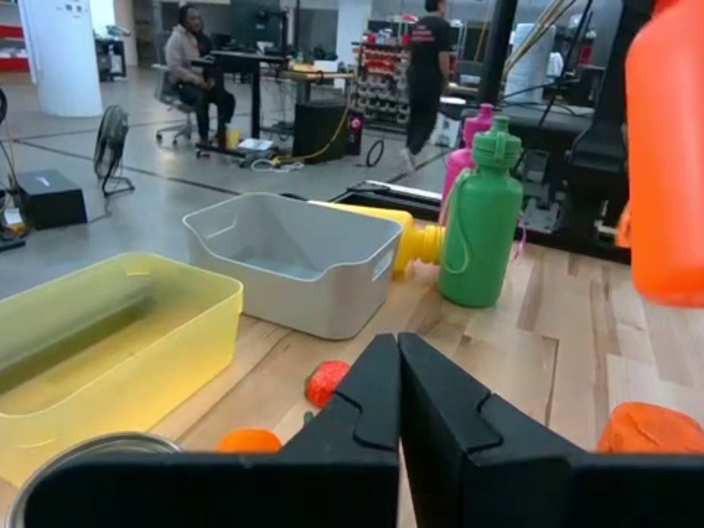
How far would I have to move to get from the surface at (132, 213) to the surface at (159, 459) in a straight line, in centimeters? 353.2 cm
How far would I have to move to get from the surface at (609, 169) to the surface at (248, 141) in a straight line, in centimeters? 463.2 cm
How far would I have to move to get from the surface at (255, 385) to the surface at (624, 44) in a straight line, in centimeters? 60.5 cm
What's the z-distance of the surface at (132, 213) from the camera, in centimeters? 322.5 cm
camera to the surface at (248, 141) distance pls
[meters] 4.901 m
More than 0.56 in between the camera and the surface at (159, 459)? yes
